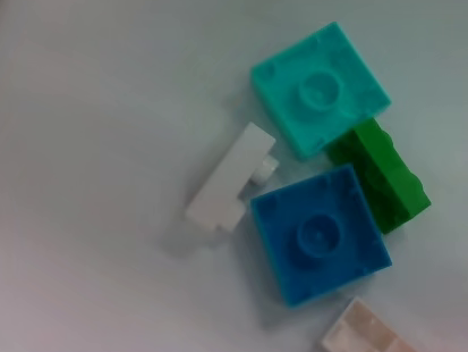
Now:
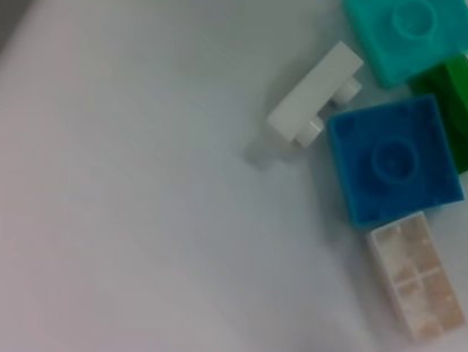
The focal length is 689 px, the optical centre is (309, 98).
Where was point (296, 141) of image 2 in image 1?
[219, 227]
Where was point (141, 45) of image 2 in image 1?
[47, 154]
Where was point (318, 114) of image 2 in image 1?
[239, 196]
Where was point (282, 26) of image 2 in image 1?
[192, 113]
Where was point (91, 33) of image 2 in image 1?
out of view
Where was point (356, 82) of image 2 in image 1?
[272, 159]
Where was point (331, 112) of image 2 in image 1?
[252, 194]
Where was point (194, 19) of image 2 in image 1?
[100, 119]
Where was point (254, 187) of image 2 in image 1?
[182, 283]
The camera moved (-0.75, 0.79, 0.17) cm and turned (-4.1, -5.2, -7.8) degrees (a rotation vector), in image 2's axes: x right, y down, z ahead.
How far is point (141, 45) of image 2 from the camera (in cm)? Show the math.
Match in image 1: (47, 154)
Lens distortion: small
Without the rotation = (47, 154) rotated by (4.1, 5.2, 7.8) degrees = (115, 73)
Disparity in y = 73 - 45 = 28 px
Pixels from centre = 73 - 98 = -25 px
Depth = (focal length * move down - pixels from centre * move ahead) / disparity = (689 * 0.79 - (-25) * 0.17) / 28 = (544.31 - (-4.25)) / 28 = 548.56 / 28 = 19.6 cm
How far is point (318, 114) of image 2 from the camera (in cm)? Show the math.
Match in image 1: (239, 196)
Lens distortion: small
Without the rotation = (239, 196) rotated by (4.1, 5.2, 7.8) degrees = (293, 140)
Disparity in y = 140 - 114 = 26 px
Pixels from centre = 140 - 98 = 42 px
Depth = (focal length * move down - pixels from centre * move ahead) / disparity = (689 * 0.79 - 42 * 0.17) / 26 = (544.31 - 7.14) / 26 = 537.17 / 26 = 20.7 cm
